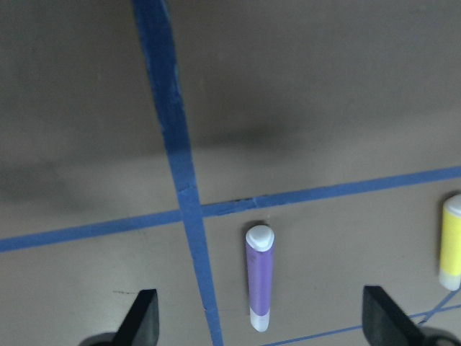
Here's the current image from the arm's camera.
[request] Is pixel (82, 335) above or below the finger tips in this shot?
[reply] Below.
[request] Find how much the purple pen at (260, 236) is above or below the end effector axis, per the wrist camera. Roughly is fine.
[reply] Up 0.02 meters.
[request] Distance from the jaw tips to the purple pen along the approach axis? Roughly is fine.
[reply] 0.02 meters.
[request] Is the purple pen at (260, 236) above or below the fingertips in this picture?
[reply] Above.
